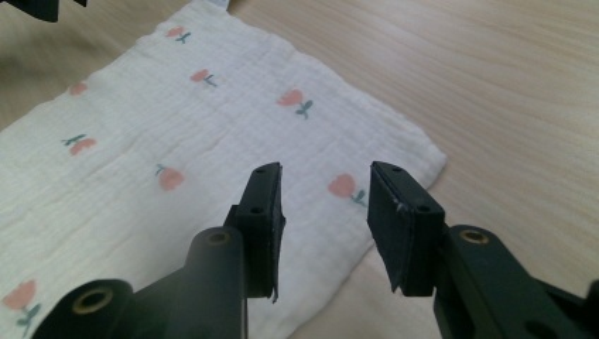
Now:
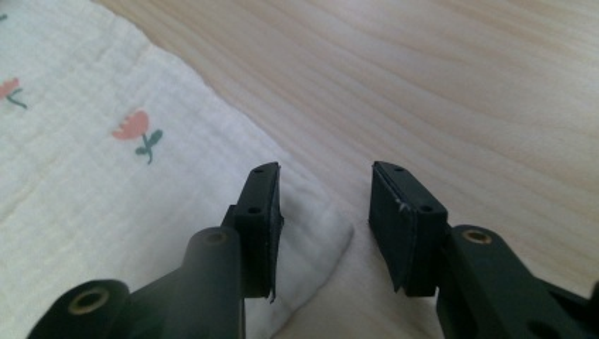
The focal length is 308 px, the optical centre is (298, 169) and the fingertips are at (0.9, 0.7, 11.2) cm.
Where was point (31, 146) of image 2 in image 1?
[223, 108]
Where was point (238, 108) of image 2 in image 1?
[361, 90]
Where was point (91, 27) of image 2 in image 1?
[252, 40]
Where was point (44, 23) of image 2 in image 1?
[217, 38]
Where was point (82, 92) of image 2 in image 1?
[251, 78]
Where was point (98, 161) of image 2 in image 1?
[270, 118]
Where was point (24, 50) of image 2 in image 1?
[207, 53]
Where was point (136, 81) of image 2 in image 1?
[290, 72]
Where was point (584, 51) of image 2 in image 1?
out of view
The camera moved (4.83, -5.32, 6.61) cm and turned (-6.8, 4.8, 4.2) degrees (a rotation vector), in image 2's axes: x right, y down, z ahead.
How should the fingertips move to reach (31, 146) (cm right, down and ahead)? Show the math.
Same point in image 1: (223, 108)
Lens distortion: small
With the camera's turn undone = (223, 108) rotated by (6.8, -4.8, -4.2) degrees = (186, 74)
Parallax in x = 186 - 31 = 155 px
Pixels from centre = 186 - 298 = -112 px
Depth = (focal length * move right - pixels from centre * move ahead) / parallax = (308 * 4.83 - (-112) * 6.61) / 155 = (1487.64 - (-740.32)) / 155 = 2227.96 / 155 = 14.4 cm
Right of the camera = (x - centre x) * depth / focal length = (31 - 298) * 14.4 / 308 = -12.5 cm
Down from the camera = (y - centre y) * depth / focal length = (146 - 169) * 14.4 / 308 = -1.1 cm
From the fingertips = (right, down, depth) - fingertips = (-12.5, -1.1, 14.4) - (0.9, 0.7, 11.2) = (-13.4, -1.8, 3.2) cm
If I closed now, would that point be between the fingertips? no
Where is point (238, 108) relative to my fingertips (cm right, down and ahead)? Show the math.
Same point in image 1: (361, 90)
Lens distortion: small
With the camera's turn undone = (361, 90) rotated by (6.8, -4.8, -4.2) degrees = (329, 47)
Parallax in x = 329 - 238 = 91 px
Pixels from centre = 329 - 298 = 31 px
Depth = (focal length * move right - pixels from centre * move ahead) / parallax = (308 * 4.83 - 31 * 6.61) / 91 = (1487.64 - 204.91) / 91 = 1282.73 / 91 = 14.1 cm
Right of the camera = (x - centre x) * depth / focal length = (238 - 298) * 14.1 / 308 = -2.7 cm
Down from the camera = (y - centre y) * depth / focal length = (108 - 169) * 14.1 / 308 = -2.8 cm
From the fingertips = (right, down, depth) - fingertips = (-2.7, -2.8, 14.1) - (0.9, 0.7, 11.2) = (-3.6, -3.5, 2.9) cm
If I closed now, would that point be between the fingertips? no
